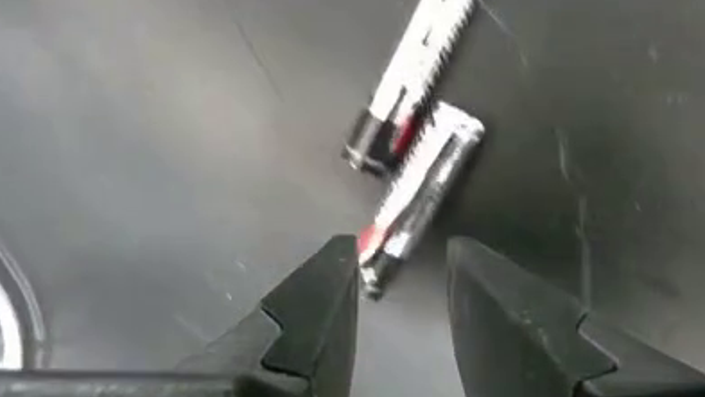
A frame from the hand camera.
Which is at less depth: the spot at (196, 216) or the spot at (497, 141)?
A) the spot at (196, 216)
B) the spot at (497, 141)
B)
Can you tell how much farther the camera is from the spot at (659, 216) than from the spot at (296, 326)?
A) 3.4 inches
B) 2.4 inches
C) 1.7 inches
C)
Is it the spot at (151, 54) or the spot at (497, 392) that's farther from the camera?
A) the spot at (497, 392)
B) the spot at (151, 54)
B)
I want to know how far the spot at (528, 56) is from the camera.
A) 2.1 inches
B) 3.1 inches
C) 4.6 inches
C)
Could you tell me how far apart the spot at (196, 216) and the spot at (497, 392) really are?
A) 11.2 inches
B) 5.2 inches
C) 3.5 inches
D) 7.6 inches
C)
